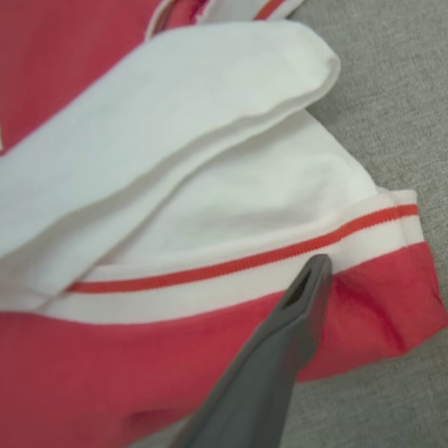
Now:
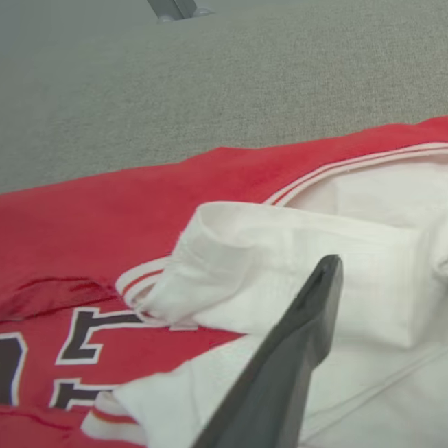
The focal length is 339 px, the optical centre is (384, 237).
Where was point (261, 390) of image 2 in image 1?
on the gripper
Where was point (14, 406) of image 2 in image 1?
out of view
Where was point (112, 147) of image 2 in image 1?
out of view
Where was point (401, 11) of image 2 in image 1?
out of view
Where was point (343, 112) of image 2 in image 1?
hidden
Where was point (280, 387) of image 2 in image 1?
on the gripper
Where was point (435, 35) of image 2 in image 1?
out of view
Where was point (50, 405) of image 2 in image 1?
out of view
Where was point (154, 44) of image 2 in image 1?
out of view
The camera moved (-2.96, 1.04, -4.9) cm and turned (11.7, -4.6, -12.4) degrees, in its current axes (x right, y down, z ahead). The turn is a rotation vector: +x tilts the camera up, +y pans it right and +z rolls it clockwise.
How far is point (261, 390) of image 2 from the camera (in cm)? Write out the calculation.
In image 1: it moves with the camera, so can't triangulate
Depth by eye ≈ 6.6 cm
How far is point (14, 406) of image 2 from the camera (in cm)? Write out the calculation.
In image 1: out of view, so can't triangulate
Depth by eye ≈ 13.4 cm
